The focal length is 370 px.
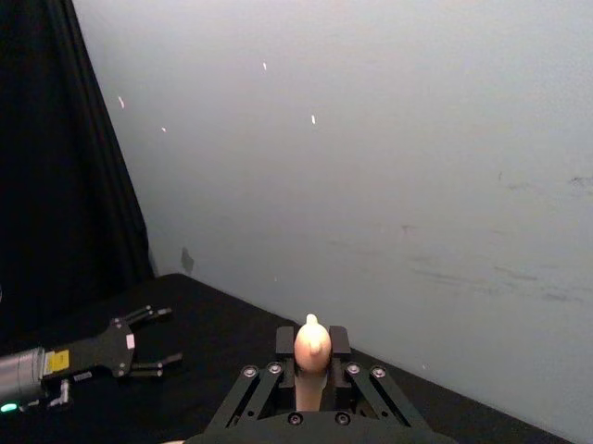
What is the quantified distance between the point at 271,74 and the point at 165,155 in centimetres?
40.0

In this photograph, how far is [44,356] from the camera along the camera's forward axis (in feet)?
1.366

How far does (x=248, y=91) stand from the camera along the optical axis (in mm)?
566

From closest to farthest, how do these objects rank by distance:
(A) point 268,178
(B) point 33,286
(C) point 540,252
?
(C) point 540,252 → (A) point 268,178 → (B) point 33,286

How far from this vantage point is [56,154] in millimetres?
911

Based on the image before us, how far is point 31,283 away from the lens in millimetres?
902

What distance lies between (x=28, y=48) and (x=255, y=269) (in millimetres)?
757

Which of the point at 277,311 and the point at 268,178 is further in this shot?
the point at 277,311

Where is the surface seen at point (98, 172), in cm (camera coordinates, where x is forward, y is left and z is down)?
(95.2, 51.4, -13.1)

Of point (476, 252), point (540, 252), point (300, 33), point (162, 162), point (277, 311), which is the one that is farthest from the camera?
point (162, 162)

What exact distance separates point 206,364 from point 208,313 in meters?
0.166

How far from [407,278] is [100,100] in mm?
892

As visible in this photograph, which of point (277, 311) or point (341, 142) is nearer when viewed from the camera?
point (341, 142)

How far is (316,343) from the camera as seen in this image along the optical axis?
14.4 centimetres

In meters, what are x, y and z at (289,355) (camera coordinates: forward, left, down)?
(0.143, 0.002, 0.052)

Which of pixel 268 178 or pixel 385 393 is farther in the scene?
pixel 268 178

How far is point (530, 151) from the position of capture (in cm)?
33.4

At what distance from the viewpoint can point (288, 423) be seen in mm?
98

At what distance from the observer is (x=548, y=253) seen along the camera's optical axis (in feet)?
1.151

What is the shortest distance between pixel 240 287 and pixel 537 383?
54.1 cm

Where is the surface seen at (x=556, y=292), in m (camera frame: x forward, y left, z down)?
(0.357, -0.258, 0.070)

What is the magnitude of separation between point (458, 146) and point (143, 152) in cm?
75.4

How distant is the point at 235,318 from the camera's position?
711 mm
